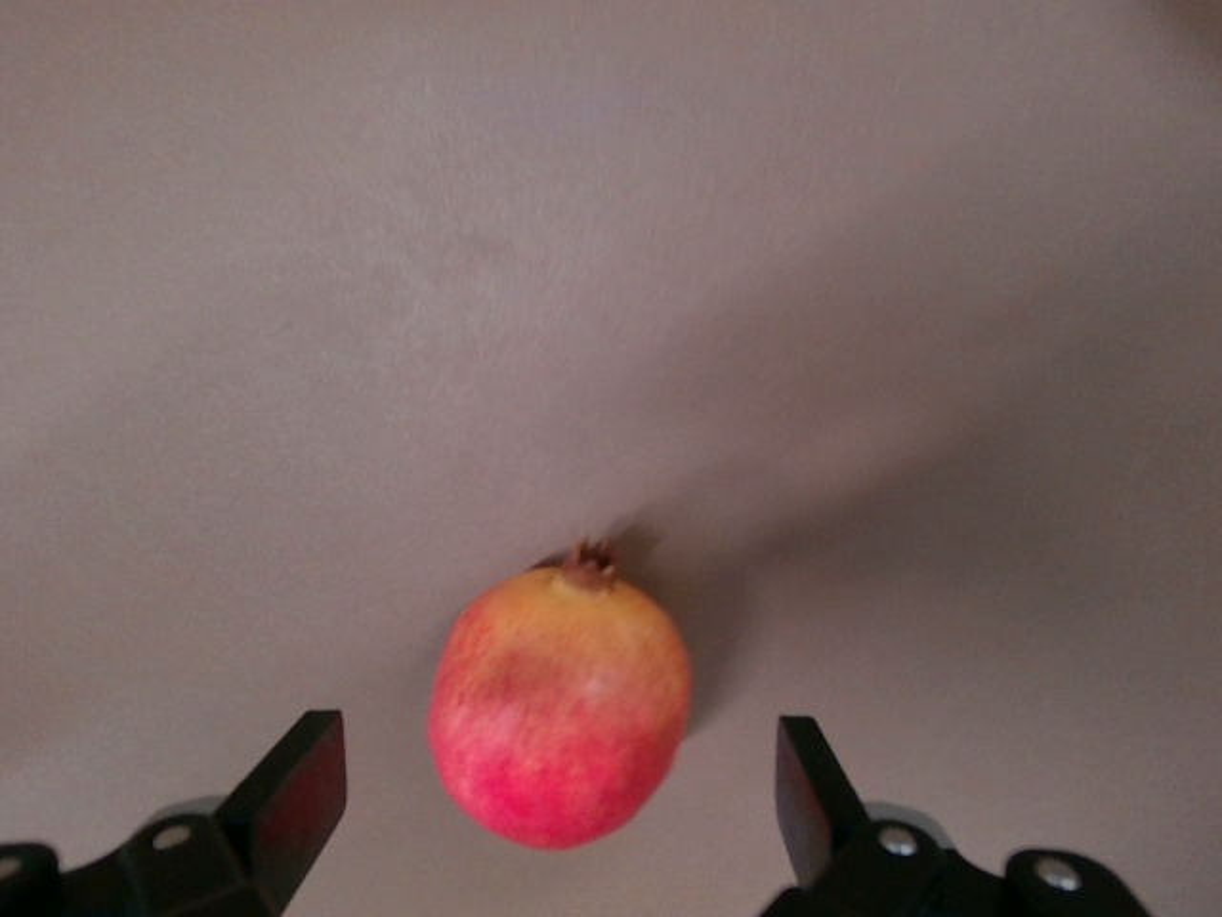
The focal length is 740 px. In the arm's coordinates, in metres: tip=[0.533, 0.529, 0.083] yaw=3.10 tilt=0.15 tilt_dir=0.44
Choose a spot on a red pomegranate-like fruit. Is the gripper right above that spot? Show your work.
Red pomegranate-like fruit: at (562, 692)
Going straight down, the gripper lands at: (586, 675)
Offset right in the picture ≈ -0.006 m
Offset up in the picture ≈ -0.003 m
Picture right, in the arm's axes = (cos(yaw), sin(yaw)) = (cos(3.10), sin(3.10)) = (-0.999, 0.042)
Picture up, in the arm's axes = (-sin(yaw), cos(yaw)) = (-0.042, -0.999)
Move = offset right × picture right + offset up × picture up = -0.006 × (-0.999, 0.042) + (-0.003) × (-0.042, -0.999) = (0.006, 0.003) m
New position = tip + move = (0.533, 0.529) + (0.006, 0.003) = (0.539, 0.532) m
Distance to move = √(0.006² + 0.003²) = 0.007 m
Lined up (within 0.02 m)? 0.007 < 0.02, so yes
